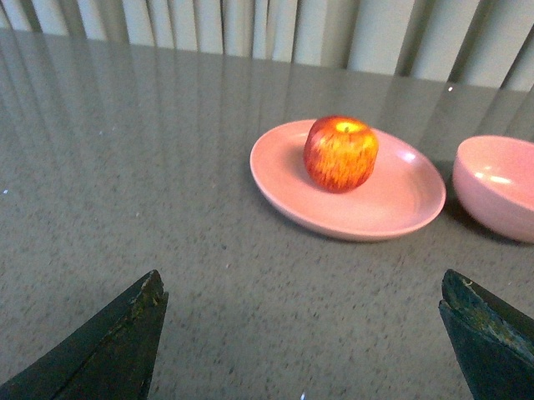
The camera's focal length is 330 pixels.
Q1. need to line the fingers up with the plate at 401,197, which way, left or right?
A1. right

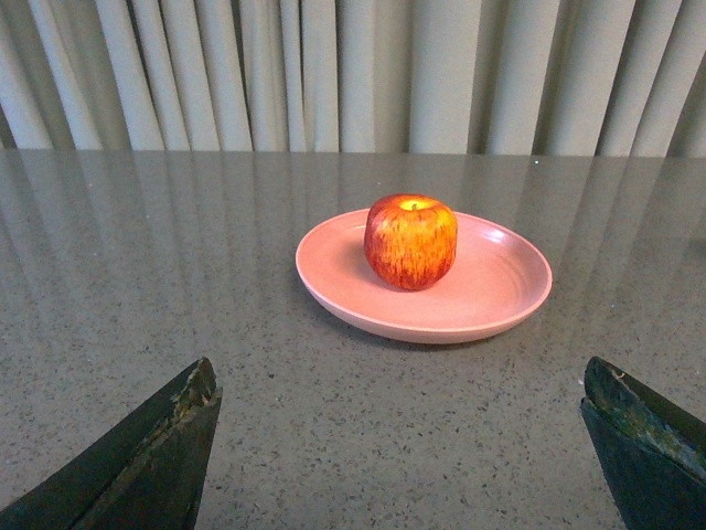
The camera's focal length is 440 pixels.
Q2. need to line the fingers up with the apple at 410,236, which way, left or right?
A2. right

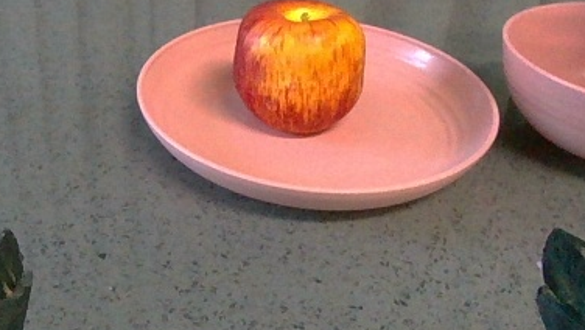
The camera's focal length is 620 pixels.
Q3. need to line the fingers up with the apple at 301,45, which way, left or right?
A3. right

